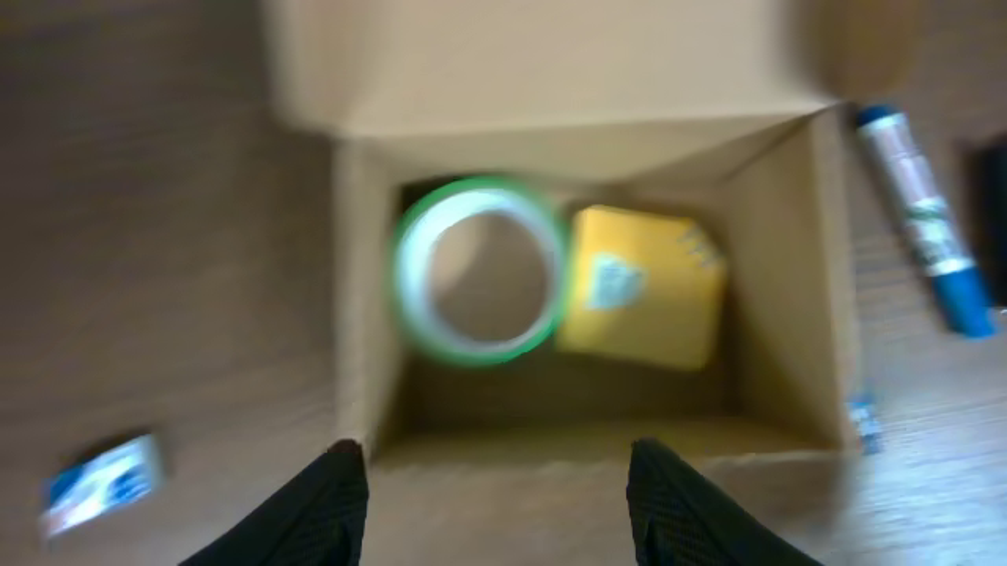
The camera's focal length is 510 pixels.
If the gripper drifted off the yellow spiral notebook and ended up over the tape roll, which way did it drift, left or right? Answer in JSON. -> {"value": "left"}
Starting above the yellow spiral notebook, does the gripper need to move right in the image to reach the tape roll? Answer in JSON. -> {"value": "no"}
